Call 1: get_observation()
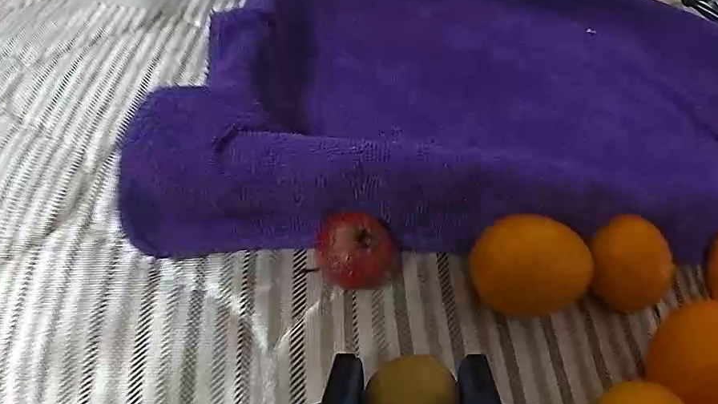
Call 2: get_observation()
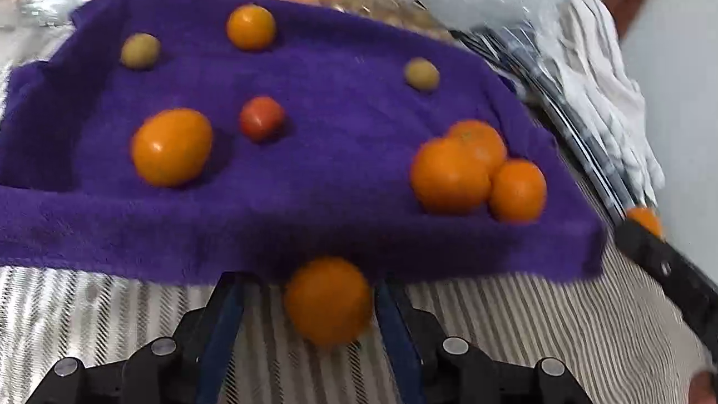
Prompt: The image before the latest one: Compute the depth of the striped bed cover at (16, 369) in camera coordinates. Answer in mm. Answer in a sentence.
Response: Relative to the camera, the striped bed cover at (16, 369) sits at a depth of 112 millimeters.

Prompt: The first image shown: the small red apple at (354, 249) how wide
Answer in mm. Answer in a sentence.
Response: A grasp on the small red apple at (354, 249) requires a jaw opening of about 25 millimeters.

